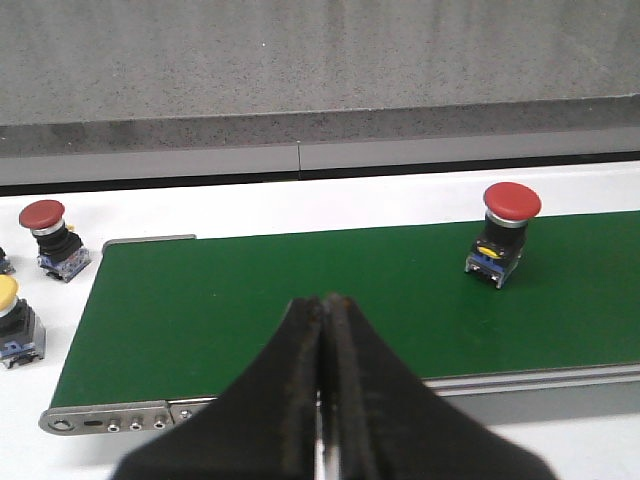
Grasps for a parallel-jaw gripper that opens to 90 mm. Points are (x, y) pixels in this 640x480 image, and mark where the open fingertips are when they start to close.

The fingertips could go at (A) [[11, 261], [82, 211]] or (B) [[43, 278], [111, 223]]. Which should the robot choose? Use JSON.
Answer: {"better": "A", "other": "misses"}

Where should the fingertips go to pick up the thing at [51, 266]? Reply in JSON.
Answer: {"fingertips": [[19, 250], [85, 223]]}

